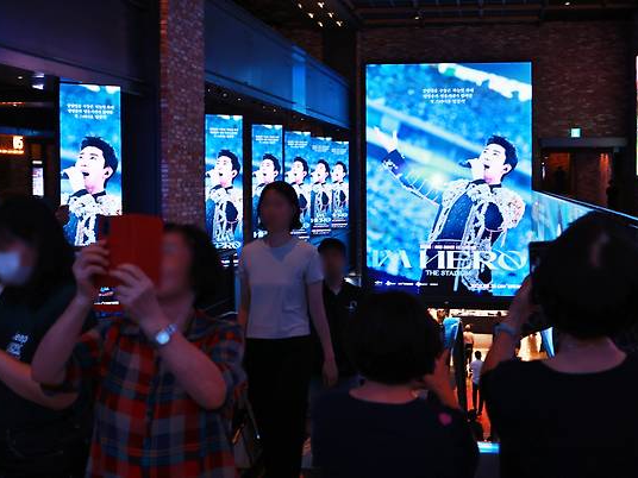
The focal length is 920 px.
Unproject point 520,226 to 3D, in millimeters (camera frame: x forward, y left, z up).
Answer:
(23551, -5155, 320)

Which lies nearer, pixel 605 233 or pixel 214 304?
pixel 605 233

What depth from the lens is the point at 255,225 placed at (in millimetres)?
17372

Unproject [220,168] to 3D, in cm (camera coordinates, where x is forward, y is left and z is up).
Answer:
(1341, 144, 104)

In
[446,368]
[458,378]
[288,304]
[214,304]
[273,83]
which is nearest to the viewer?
[446,368]

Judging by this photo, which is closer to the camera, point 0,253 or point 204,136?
point 0,253

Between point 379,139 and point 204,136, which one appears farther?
point 379,139

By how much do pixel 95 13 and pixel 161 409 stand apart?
27.7 feet

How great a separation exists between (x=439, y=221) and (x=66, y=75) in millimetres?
15913

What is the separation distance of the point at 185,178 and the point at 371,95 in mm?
13745

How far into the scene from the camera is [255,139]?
17028 mm

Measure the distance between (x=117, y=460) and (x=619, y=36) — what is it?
2550 cm

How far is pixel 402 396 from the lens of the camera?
78.4 inches

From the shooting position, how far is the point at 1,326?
229 cm

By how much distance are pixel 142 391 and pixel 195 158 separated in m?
9.90

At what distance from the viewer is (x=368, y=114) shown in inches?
969

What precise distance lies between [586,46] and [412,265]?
7895 millimetres

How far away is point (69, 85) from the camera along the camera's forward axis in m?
9.39

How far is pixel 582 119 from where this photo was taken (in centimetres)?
2554

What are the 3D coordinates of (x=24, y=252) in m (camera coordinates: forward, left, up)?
(2.19, 0.71, -0.03)

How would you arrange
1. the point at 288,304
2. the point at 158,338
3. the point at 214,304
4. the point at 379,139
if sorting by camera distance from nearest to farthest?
1. the point at 158,338
2. the point at 288,304
3. the point at 214,304
4. the point at 379,139

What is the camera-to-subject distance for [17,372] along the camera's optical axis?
6.99 ft

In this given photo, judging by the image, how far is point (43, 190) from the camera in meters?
18.9
